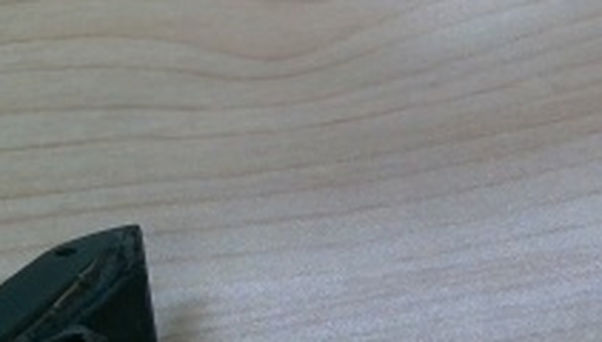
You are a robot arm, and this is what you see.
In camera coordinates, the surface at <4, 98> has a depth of 13 centimetres.
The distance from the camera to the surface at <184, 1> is 14 centimetres.
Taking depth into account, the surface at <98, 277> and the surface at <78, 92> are 6 centimetres apart.
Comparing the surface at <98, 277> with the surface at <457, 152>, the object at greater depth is the surface at <457, 152>.
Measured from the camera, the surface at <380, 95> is 12 centimetres away.
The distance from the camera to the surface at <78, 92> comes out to 13 centimetres.
